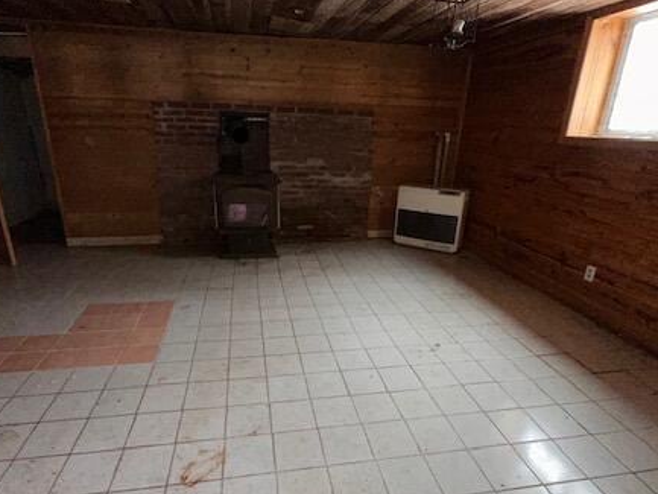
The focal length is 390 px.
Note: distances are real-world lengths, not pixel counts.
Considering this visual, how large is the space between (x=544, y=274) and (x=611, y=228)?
0.73m

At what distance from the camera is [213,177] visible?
4.05 meters

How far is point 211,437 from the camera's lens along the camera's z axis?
67.7 inches

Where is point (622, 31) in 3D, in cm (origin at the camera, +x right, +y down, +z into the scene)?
(215, -157, 297)

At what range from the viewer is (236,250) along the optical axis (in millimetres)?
4089

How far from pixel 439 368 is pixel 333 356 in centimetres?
65

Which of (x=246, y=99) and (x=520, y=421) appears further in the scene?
(x=246, y=99)

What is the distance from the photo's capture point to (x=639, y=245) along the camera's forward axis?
2639mm

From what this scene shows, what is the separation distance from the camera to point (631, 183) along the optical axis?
106 inches

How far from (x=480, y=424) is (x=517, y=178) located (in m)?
2.68

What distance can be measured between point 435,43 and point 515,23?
972mm

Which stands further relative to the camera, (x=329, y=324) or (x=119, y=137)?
(x=119, y=137)

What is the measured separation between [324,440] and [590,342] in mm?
2045

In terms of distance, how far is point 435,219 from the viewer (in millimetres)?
4451

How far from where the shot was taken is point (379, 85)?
4.55m

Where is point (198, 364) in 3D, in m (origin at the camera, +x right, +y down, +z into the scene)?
(-0.78, 0.70, 2.24)

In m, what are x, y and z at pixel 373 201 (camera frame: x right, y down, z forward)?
(0.54, -0.55, 4.88)

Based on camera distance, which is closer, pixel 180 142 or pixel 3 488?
pixel 3 488

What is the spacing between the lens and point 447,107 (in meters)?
4.76

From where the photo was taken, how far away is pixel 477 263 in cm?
416

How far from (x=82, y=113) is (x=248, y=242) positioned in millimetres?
2137

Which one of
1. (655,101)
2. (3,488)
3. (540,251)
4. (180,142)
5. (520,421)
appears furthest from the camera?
(180,142)

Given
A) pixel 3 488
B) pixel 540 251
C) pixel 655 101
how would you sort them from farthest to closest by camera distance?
pixel 540 251 > pixel 655 101 > pixel 3 488
